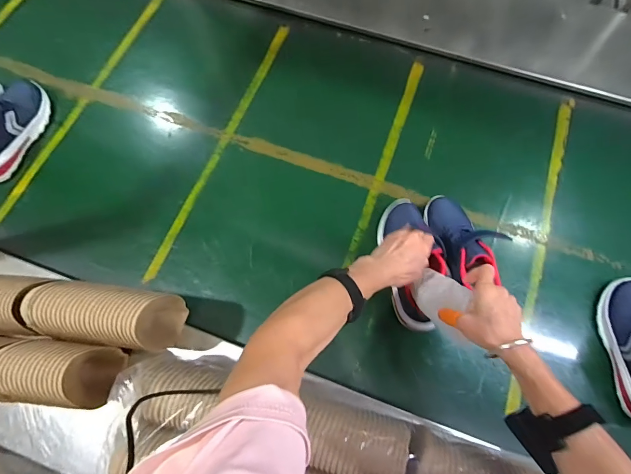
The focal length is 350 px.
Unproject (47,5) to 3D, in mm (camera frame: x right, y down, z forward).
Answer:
(-685, -595, 958)

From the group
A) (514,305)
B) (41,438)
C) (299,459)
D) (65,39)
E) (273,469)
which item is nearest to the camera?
(273,469)

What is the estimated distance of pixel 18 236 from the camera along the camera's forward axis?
732 mm

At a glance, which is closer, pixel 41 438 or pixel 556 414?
pixel 556 414

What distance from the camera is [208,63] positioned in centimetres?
103.1

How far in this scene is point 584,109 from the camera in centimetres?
83.1

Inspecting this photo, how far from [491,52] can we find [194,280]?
4.693 ft

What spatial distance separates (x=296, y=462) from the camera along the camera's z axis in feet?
0.739

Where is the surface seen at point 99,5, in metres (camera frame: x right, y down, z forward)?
(-0.565, -0.606, 0.970)

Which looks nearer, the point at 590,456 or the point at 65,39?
the point at 590,456

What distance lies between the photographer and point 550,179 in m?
0.710

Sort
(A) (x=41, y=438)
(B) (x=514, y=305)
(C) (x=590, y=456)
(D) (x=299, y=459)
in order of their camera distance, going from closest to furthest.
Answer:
(D) (x=299, y=459) → (C) (x=590, y=456) → (B) (x=514, y=305) → (A) (x=41, y=438)

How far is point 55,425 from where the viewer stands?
59.1 cm

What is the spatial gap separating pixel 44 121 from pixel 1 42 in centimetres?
32.2

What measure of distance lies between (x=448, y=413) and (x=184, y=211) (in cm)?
62.1

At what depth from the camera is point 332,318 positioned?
382 millimetres

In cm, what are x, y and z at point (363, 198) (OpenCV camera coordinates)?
(10.3, -7.9, 73.4)

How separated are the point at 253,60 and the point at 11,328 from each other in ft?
2.703

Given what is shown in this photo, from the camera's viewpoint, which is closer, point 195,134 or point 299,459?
point 299,459

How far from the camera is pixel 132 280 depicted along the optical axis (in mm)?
691

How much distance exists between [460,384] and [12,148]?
3.240 ft

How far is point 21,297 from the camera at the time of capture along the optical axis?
0.509 meters

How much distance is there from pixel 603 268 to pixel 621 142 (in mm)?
373
